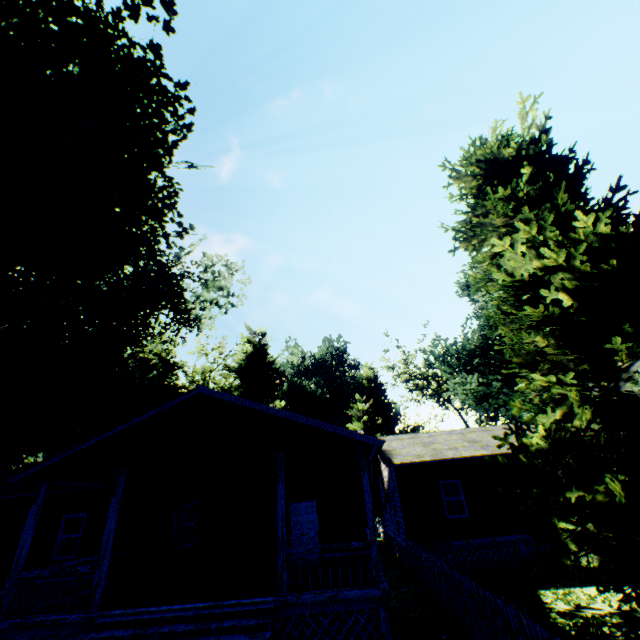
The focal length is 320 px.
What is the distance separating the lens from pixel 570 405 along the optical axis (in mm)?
6605

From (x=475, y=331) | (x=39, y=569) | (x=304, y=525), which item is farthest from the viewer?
(x=475, y=331)

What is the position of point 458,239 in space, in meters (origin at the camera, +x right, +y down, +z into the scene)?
(4.26, -2.48, 9.84)

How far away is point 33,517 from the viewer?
9.51m

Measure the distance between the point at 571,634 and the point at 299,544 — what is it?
8.72 metres

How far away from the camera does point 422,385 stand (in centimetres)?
4956

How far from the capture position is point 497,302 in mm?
8570

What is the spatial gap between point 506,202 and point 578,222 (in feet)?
7.37

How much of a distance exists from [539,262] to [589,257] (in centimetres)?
101

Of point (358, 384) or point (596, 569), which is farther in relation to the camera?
point (358, 384)

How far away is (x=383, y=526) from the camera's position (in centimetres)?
2589

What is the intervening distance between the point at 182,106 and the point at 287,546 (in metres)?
20.8

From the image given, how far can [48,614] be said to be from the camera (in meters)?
8.41

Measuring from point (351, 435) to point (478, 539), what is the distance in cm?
1064

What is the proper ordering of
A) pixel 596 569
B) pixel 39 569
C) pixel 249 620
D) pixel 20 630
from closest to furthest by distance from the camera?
1. pixel 596 569
2. pixel 249 620
3. pixel 20 630
4. pixel 39 569

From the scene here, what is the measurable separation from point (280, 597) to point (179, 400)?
6.10 m

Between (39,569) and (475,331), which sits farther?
(475,331)

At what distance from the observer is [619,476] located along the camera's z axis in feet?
18.0

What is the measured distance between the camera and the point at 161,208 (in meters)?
17.5

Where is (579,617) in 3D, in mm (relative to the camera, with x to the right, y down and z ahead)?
(6602, 7568, 8141)

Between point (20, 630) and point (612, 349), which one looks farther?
point (20, 630)

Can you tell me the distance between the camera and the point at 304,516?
13234mm

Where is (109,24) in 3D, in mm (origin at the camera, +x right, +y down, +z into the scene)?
(-8552, -12005, 13000)
